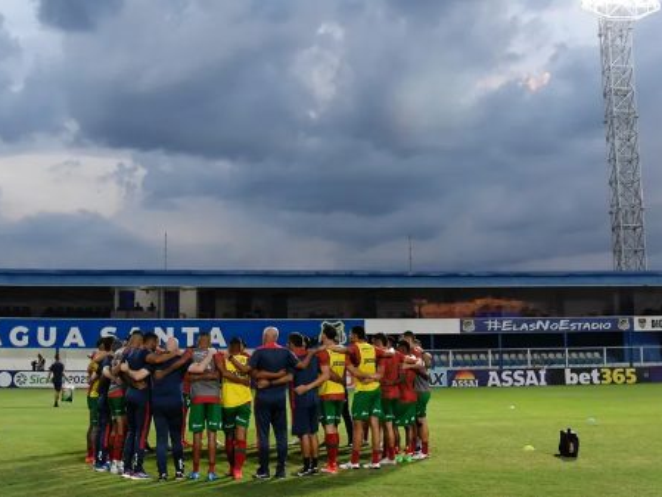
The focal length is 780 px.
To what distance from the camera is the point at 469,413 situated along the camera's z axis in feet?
81.8

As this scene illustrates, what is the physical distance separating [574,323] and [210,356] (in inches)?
1854

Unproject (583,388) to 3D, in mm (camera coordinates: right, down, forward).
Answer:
(13391, 7446, 41743)

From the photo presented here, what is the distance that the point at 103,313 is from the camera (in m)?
56.2

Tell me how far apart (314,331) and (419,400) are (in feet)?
124

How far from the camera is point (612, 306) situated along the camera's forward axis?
62.1m

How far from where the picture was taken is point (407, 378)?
13591 mm

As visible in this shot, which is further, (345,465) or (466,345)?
(466,345)

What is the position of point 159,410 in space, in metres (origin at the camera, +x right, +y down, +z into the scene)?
(-2.58, 2.45, 11.73)

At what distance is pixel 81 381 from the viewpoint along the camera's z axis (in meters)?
45.0

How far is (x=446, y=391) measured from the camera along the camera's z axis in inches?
1611

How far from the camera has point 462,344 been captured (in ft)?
202

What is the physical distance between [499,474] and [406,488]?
6.50ft

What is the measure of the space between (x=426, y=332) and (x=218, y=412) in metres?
44.2

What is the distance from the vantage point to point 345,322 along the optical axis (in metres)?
54.1

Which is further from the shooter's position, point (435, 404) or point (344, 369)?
point (435, 404)

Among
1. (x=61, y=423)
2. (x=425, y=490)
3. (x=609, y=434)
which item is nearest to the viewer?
(x=425, y=490)

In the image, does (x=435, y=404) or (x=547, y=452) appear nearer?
(x=547, y=452)

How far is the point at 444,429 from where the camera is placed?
753 inches

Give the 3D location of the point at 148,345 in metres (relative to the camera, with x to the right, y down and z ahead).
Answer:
(-2.83, 1.51, 12.02)

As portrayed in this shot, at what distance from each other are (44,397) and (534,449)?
85.8ft

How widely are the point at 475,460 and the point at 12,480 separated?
24.7ft

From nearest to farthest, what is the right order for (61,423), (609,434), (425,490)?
(425,490) → (609,434) → (61,423)
